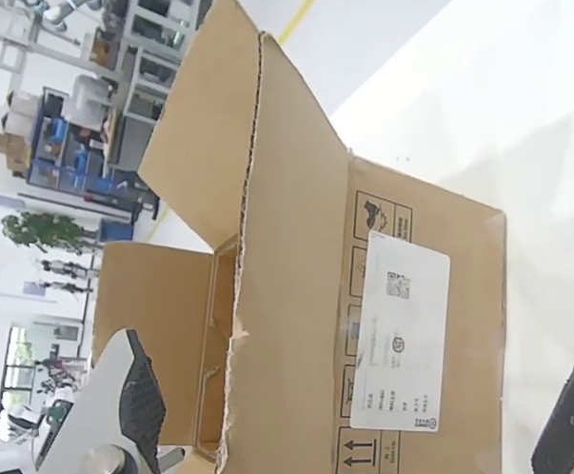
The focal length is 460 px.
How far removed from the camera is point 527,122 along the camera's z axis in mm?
369

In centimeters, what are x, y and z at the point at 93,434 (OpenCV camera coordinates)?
(-4.0, 4.0, 9.3)

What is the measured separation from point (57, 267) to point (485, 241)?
255.81 inches

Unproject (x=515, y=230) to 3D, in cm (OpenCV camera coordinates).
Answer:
(18.1, -0.7, 35.0)

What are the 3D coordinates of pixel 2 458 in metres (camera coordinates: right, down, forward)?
(-1.105, 0.850, 1.782)

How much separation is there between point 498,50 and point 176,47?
5.031 m

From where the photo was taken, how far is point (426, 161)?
48.1cm

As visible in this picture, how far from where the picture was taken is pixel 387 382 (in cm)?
28.0

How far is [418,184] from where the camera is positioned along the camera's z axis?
0.325 meters

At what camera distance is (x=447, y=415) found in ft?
0.959

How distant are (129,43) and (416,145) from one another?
5067 mm

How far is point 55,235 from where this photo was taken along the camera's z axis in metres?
5.816

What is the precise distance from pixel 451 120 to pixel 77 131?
17.951 ft

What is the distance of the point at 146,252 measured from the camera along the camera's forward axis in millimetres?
530

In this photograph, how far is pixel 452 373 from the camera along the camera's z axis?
0.302 m

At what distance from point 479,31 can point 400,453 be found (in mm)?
408

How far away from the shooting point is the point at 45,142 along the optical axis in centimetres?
532.6

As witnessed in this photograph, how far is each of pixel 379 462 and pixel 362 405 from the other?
0.127 feet
